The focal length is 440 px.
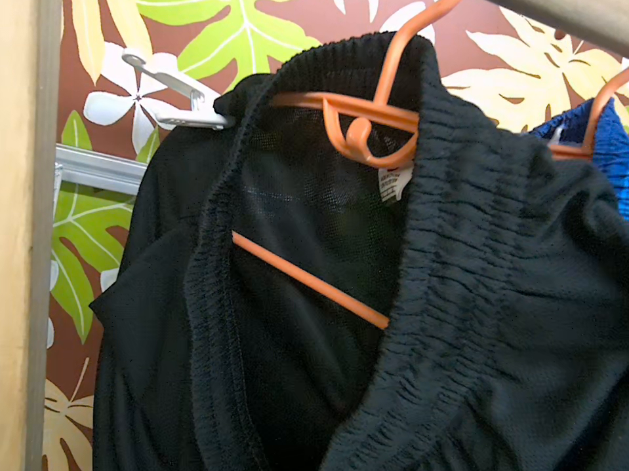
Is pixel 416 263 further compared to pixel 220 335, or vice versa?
pixel 220 335

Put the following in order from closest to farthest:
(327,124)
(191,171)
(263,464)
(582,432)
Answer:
(582,432)
(327,124)
(263,464)
(191,171)

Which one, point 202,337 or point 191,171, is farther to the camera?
point 191,171

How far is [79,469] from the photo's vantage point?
55.2 cm

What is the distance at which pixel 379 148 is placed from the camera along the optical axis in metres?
0.224

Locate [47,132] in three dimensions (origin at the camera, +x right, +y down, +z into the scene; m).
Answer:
(-0.103, -0.036, 0.173)

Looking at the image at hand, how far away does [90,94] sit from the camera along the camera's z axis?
1.490 ft

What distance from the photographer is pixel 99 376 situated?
0.350m

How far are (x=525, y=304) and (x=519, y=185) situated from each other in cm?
4.4

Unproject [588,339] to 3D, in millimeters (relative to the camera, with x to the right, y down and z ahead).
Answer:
(103, 37, 167)

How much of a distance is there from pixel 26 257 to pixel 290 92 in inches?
5.72

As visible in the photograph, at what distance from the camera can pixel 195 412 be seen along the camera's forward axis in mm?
251

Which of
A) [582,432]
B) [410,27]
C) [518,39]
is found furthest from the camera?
[518,39]

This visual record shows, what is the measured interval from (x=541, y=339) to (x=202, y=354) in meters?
0.178

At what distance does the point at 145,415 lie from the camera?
32.5 centimetres

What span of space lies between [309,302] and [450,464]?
117 mm

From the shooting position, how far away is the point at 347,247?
0.264 m

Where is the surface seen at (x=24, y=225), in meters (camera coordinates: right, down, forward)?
(-0.109, -0.003, 0.164)

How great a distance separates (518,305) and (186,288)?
0.170 metres

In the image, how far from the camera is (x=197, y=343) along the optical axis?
252 millimetres

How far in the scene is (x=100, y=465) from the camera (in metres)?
0.348

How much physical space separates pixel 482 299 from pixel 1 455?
0.217 m
